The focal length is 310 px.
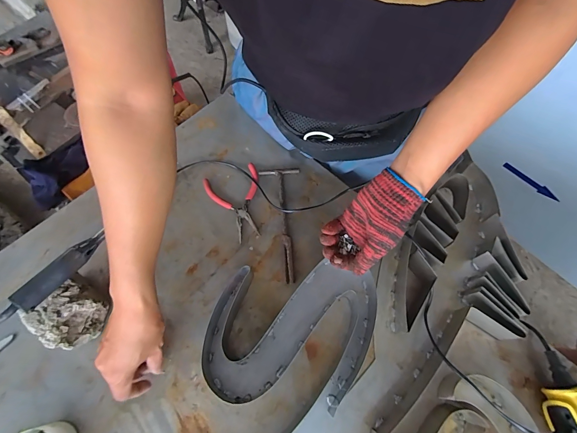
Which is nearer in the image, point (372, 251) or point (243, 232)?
point (372, 251)

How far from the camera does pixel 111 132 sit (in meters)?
0.304

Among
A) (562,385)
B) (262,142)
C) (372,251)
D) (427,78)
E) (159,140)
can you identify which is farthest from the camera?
(262,142)

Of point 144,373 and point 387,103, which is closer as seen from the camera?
point 387,103

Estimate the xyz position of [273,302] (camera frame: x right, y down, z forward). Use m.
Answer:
(-0.024, 0.142, 0.508)

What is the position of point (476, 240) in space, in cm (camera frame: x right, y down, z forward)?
(34.2, 4.4, 56.5)

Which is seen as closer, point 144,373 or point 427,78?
point 427,78

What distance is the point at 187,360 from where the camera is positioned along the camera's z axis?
0.470 metres

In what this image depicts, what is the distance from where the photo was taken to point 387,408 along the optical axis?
0.449 metres

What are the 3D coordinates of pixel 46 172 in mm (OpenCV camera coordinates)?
(-590, -107, 740)

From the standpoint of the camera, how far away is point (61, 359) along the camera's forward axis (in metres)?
0.463

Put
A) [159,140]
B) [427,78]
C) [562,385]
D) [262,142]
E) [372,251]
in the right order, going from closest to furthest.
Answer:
[427,78], [159,140], [372,251], [562,385], [262,142]

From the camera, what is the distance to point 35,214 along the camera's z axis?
4.228 ft

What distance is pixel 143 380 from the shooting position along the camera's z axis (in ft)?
1.415

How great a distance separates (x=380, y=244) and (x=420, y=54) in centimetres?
21.8

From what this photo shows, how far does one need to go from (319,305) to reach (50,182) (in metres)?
0.701

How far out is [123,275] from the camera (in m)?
0.362

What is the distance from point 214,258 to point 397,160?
1.101 ft

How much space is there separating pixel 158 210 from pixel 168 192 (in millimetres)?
25

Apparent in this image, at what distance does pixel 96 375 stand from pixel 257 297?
26.3cm

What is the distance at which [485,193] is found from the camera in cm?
58.5

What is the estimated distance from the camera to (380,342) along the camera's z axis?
1.593ft

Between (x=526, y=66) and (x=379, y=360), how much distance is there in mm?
419
